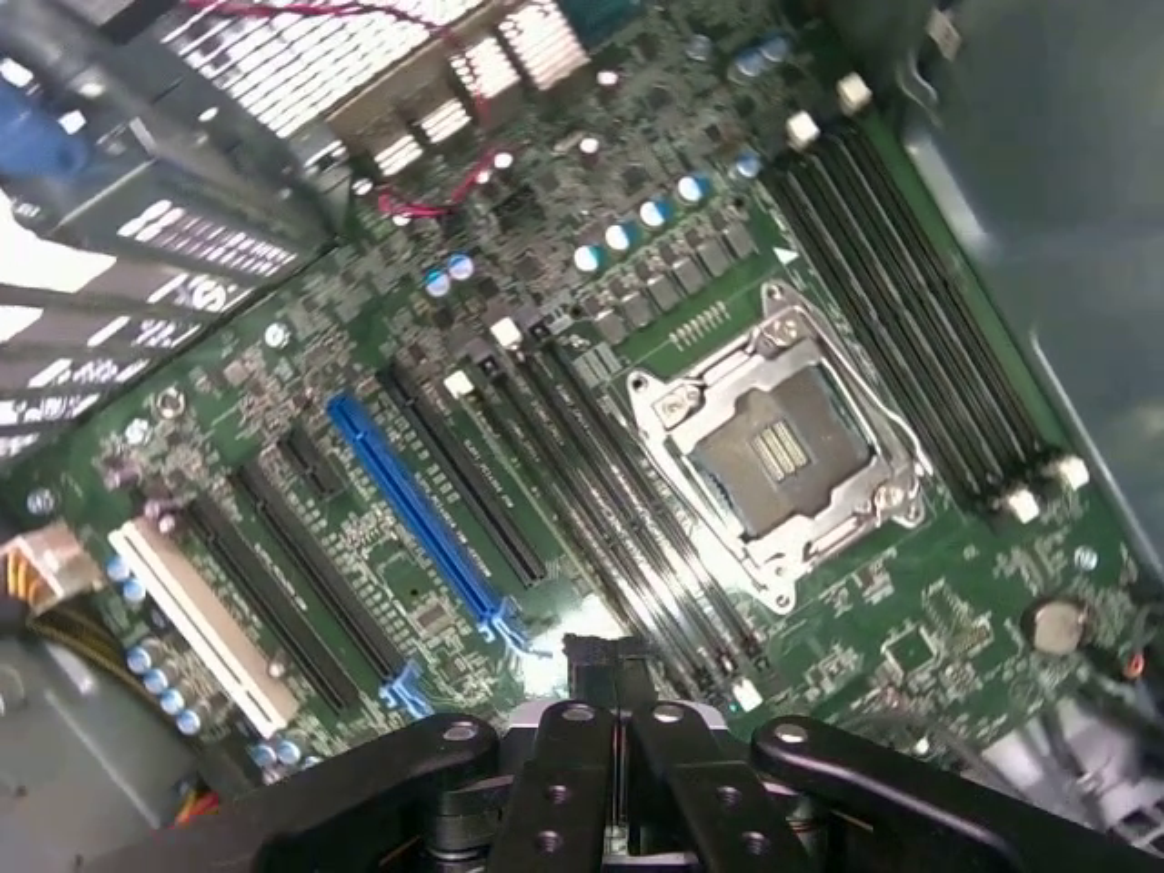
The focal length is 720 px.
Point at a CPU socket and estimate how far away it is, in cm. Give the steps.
Position in the image: (777, 444)
Edge pixels: (718, 351), (849, 545)
Size in pixels = √((849 - 718)² + (545 - 351)²) = 234 px
Actual size ≈ 8.4 cm
Depth = focal length × actual size / size in pixels = 720 × 8.4 / 234 = 25.8 cm
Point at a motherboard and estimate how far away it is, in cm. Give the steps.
Position in the image: (688, 391)
Edge pixels: (170, 713), (958, 252)
Size in pixels = √((958 - 170)² + (713 - 252)²) = 913 px
Actual size ≈ 32.0 cm
Depth = focal length × actual size / size in pixels = 720 × 32.0 / 913 = 25.2 cm
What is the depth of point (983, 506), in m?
0.245
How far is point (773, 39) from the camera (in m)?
0.238
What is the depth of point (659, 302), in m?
0.240
